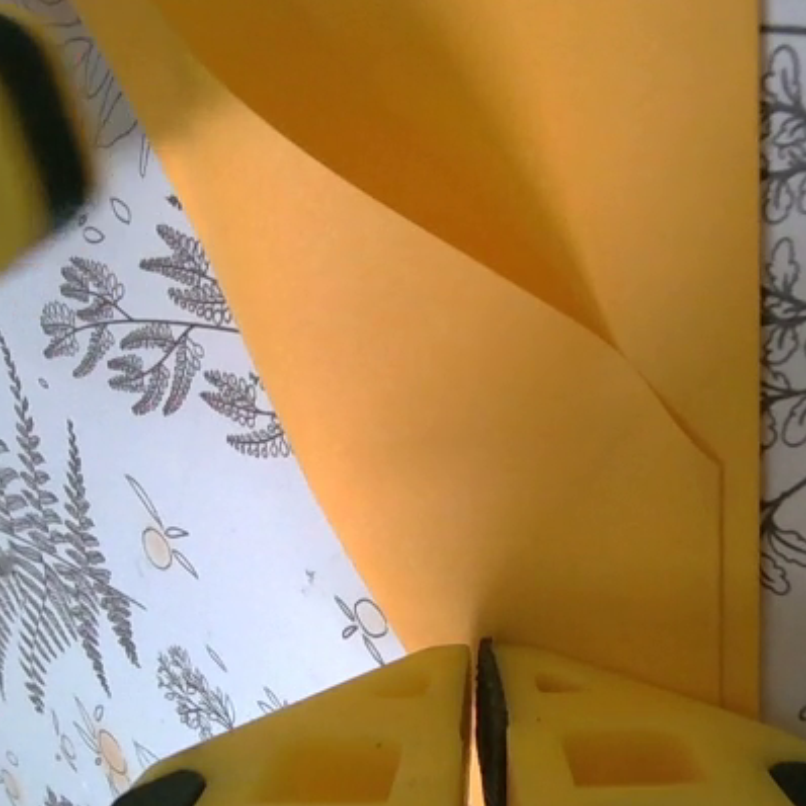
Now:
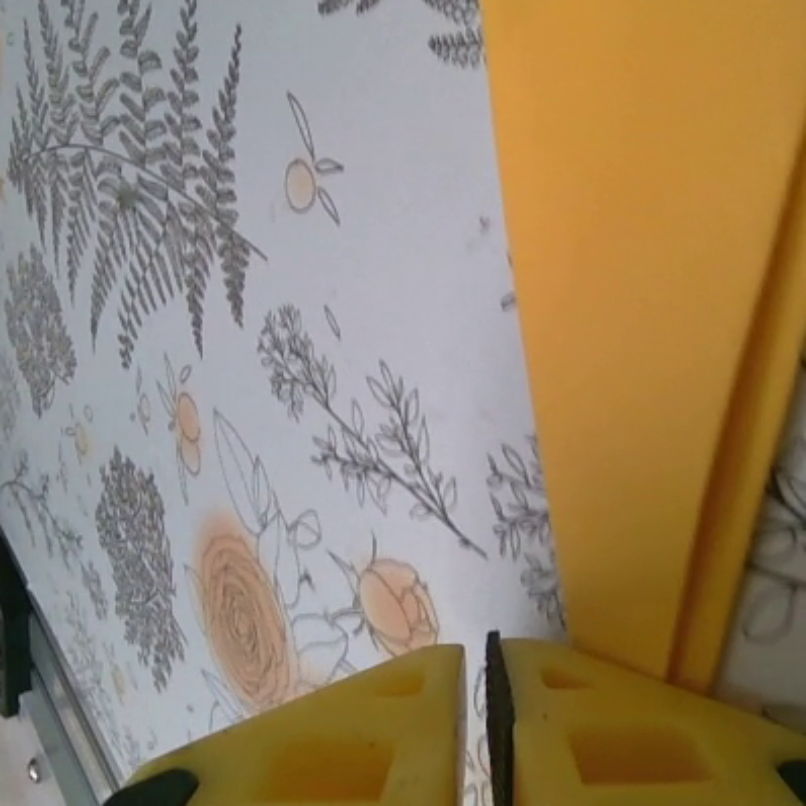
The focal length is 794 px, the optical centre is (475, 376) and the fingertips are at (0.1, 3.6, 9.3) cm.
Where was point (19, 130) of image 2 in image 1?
out of view
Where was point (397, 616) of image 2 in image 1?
out of view
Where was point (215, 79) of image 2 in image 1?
[60, 462]
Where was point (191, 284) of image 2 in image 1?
[84, 633]
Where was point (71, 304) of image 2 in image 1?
out of view
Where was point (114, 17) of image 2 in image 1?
out of view
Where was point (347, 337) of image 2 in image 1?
[232, 669]
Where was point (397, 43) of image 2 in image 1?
[202, 439]
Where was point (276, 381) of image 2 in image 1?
[182, 712]
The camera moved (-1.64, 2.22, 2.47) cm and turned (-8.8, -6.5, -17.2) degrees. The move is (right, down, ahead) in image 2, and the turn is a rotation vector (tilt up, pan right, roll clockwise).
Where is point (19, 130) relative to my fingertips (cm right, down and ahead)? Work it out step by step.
In image 1: out of view, so can't triangulate
Depth ~ 23.0 cm
Right of the camera ~ -13.4 cm
Down from the camera ~ -7.2 cm
From the fingertips = (right, down, depth) - fingertips = (-13.4, -7.2, 23.0) - (0.1, 3.6, 9.3) = (-13.5, -10.8, 13.7) cm
Between the fingers? no
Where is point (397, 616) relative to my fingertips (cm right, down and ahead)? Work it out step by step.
In image 1: out of view, so can't triangulate
Depth ~ 11.7 cm
Right of the camera = (x - centre x) * depth / focal length = (397 - 475) * 11.7 / 794 = -1.1 cm
Down from the camera = (y - centre y) * depth / focal length = (616 - 376) * 11.7 / 794 = 3.5 cm
From the fingertips = (right, down, depth) - fingertips = (-1.1, 3.5, 11.7) - (0.1, 3.6, 9.3) = (-1.2, -0.1, 2.4) cm
Between the fingers? no
